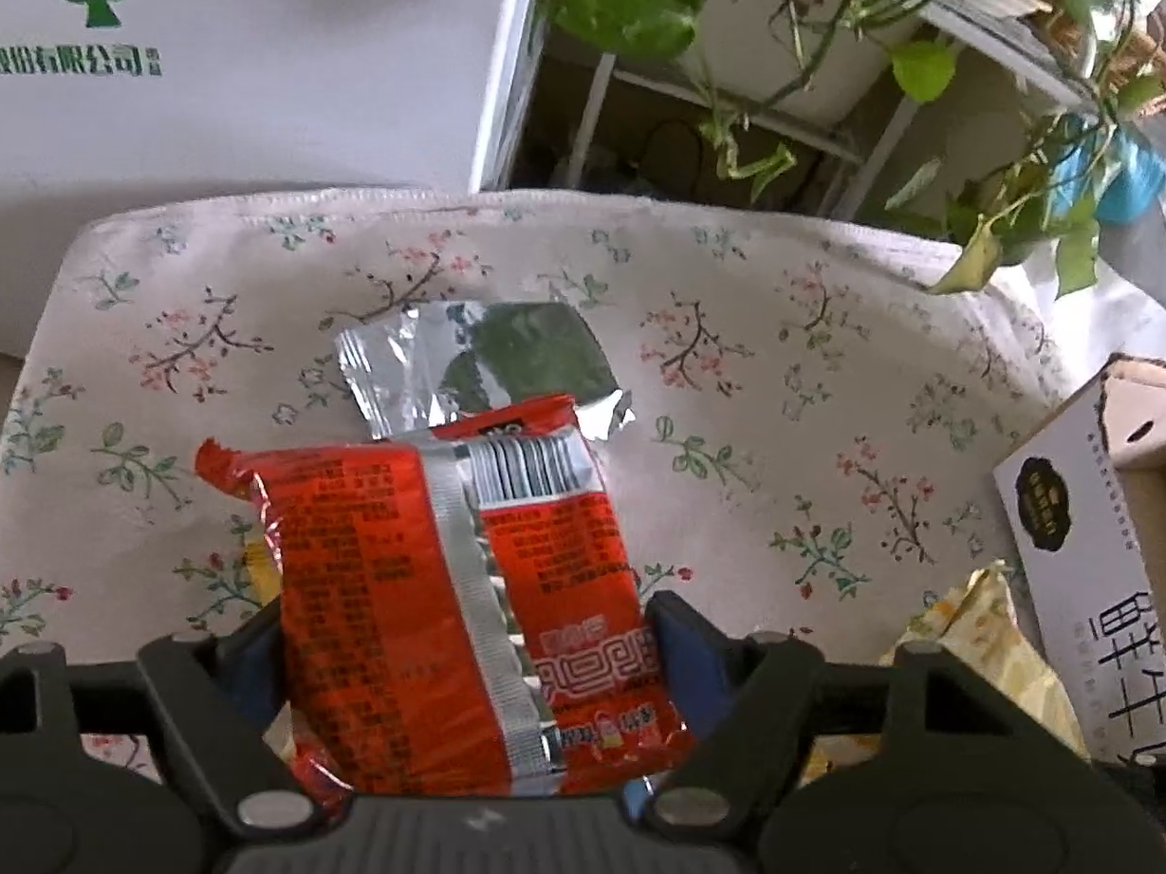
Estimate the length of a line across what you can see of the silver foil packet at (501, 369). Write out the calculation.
Actual size ≈ 9.2 cm
Opposite edges: (340, 368), (611, 371)
Size in the image = √((611 − 340)² + (371 − 368)²) = 271 px
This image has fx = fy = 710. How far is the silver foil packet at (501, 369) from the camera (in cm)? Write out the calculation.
Depth = focal length × actual size ÷ size in the image = 710 × 9.2 ÷ 271 = 24.1 cm
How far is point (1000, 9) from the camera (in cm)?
23.5
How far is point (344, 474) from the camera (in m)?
0.132
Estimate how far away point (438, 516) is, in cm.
13.3
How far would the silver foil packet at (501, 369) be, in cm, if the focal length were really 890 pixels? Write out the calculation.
Depth = focal length × actual size ÷ size in the image = 890 × 9.2 ÷ 271 = 30.2 cm
